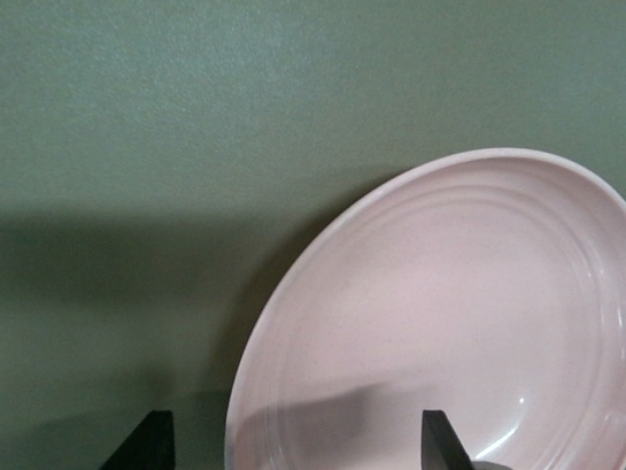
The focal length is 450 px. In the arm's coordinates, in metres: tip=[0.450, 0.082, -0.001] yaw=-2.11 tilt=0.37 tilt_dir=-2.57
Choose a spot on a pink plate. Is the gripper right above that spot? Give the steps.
Pink plate: pixel (487, 290)
Going straight down, the gripper lands at: (295, 415)
Error right in the image ≈ 0.084 m
Error up in the image ≈ 0.039 m
Image right, in the arm's axes = (cos(yaw), sin(yaw)) = (cos(-2.11), sin(-2.11)) = (-0.513, -0.858)
Image up, in the arm's axes = (-sin(yaw), cos(yaw)) = (0.858, -0.513)
Move = error right × image right + error up × image up = 0.084 × (-0.513, -0.858) + 0.039 × (0.858, -0.513) = (-0.010, -0.092) m
Target = tip + move = (0.450, 0.082) + (-0.010, -0.092) = (0.440, -0.010) m
Length of the move = √((-0.010)² + (-0.092)²) = 0.093 m
Lined up (within 0.02 m)? 0.093 ≥ 0.02, so no
